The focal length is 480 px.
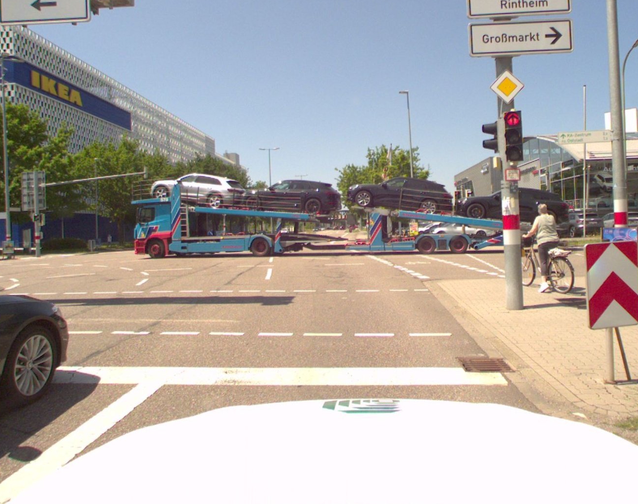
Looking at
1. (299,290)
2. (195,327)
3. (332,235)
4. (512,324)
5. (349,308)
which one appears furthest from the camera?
(332,235)

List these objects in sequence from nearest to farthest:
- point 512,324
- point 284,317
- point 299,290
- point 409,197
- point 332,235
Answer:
point 512,324
point 284,317
point 299,290
point 409,197
point 332,235

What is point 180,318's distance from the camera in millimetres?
7785

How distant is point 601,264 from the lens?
13.4ft

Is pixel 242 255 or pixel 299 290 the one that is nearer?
pixel 299 290

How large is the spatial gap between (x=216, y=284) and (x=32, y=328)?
771 centimetres

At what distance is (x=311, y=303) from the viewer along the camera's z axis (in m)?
8.85

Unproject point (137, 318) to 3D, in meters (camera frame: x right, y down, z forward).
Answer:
(-2.86, 1.02, 7.90)

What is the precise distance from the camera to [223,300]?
30.9ft

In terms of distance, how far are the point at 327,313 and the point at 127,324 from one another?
10.0 ft

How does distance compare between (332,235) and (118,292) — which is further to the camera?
(332,235)

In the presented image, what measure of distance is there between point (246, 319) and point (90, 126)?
276 feet

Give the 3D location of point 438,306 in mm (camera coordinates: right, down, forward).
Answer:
(2091, 937, 8182)

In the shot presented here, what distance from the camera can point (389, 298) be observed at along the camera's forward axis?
9.28m

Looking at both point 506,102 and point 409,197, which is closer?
point 506,102

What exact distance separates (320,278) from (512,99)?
269 inches

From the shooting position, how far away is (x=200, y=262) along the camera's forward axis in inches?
781

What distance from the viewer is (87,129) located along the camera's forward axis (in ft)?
260

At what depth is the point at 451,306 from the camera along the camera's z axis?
8273mm

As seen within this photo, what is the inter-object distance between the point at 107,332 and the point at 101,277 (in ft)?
29.8

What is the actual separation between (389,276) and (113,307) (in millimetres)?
6653

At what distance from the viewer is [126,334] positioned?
681cm

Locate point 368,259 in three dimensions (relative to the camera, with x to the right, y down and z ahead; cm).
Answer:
(195, 28, 1824)
